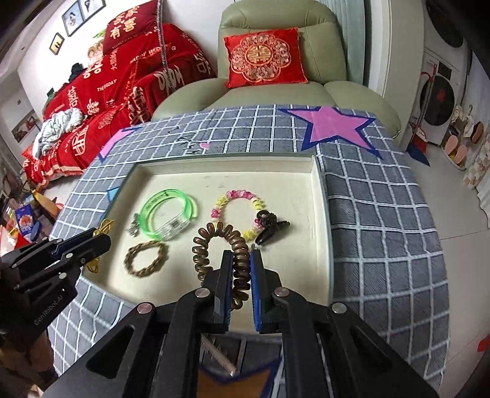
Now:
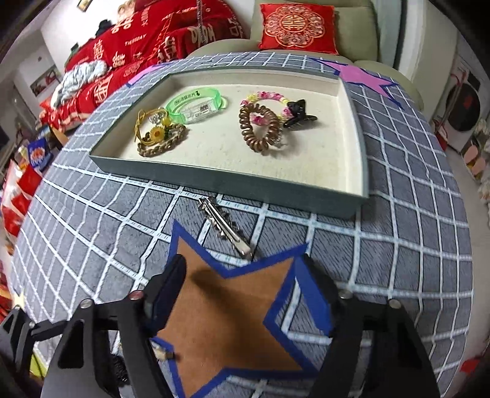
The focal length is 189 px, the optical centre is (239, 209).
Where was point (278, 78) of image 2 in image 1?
[248, 164]
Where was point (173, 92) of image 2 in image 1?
[144, 181]
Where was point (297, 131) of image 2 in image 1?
[270, 245]
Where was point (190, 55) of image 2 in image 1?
[158, 109]
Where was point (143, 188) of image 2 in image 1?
hidden
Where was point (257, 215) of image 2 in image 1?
[240, 340]
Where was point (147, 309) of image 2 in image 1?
on the gripper
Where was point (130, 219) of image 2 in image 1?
hidden
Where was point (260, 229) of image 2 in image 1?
[244, 350]
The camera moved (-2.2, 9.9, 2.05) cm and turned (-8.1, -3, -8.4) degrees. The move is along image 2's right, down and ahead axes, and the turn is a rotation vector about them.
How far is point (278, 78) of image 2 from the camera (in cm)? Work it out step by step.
Same point in image 1: (248, 164)
Lens distortion: too large to triangulate
Depth by eye ≈ 22.7 cm
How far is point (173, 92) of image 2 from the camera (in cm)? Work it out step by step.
Same point in image 1: (144, 181)
Lens distortion: too large to triangulate
Depth by eye ≈ 27.3 cm
